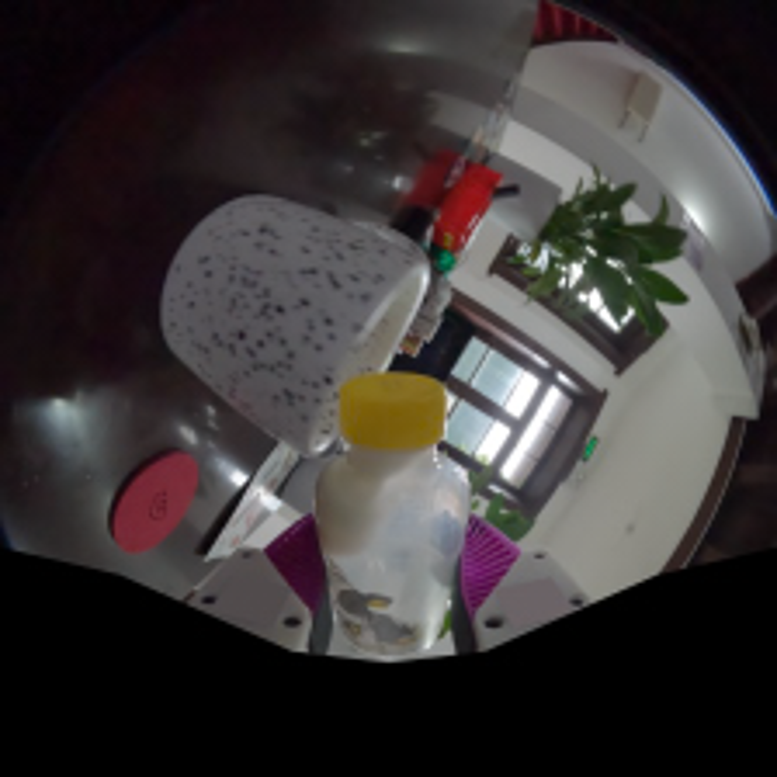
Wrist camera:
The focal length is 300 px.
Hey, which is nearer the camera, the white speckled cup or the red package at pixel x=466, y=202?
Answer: the white speckled cup
